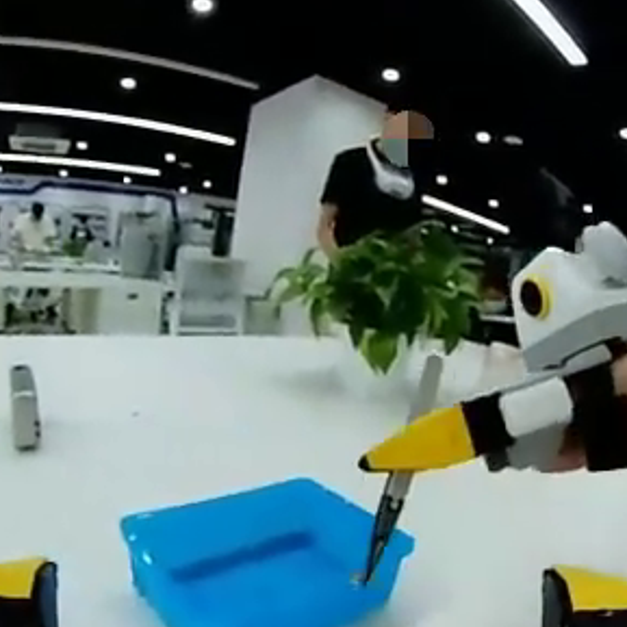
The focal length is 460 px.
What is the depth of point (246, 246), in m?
3.727
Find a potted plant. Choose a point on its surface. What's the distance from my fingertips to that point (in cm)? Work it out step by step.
Where the fingertips would meet: at (319, 563), depth ≈ 11.6 cm
Potted plant: at (402, 291), depth ≈ 75.6 cm
Ahead = object depth - fingertip depth = 75.6 - 11.6 = 64.0 cm
Right of the fingertips ≈ 15.7 cm
Down from the fingertips ≈ -15.5 cm
Total distance = √(ahead² + right² + down²) = √(64.0² + 15.7² + (-15.5)²) = 67.7 cm
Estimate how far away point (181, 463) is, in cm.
48.0
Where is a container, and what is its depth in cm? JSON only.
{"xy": [248, 573], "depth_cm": 30.7}
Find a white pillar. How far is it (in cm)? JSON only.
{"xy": [315, 118], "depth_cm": 301.1}
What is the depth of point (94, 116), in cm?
410.3
